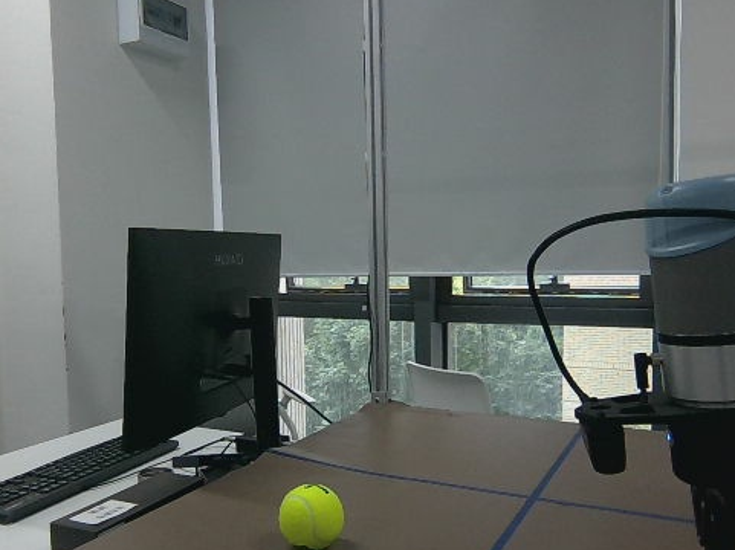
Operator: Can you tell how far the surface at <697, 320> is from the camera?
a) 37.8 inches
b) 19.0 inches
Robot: b)
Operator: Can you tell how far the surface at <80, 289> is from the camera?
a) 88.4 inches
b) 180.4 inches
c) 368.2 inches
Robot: a)
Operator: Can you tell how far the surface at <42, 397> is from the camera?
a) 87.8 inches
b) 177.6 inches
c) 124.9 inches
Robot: a)
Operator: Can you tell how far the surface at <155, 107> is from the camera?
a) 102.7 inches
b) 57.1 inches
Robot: a)
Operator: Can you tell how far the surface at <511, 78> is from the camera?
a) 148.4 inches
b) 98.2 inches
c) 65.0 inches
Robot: b)
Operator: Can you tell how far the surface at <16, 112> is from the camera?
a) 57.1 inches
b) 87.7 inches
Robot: b)
